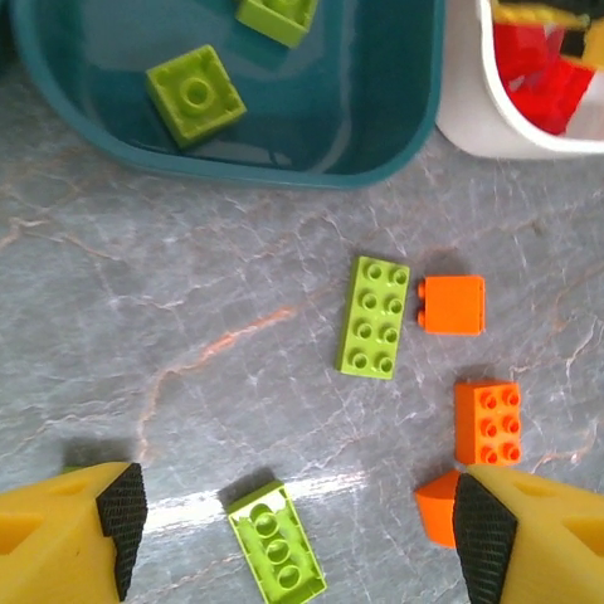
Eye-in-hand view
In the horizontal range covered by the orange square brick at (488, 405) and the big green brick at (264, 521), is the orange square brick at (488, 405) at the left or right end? right
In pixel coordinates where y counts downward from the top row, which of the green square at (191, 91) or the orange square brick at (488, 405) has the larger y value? the orange square brick
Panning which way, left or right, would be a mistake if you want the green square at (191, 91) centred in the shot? right
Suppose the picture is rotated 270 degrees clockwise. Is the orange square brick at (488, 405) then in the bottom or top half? top
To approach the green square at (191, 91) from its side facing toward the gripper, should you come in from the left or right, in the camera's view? right
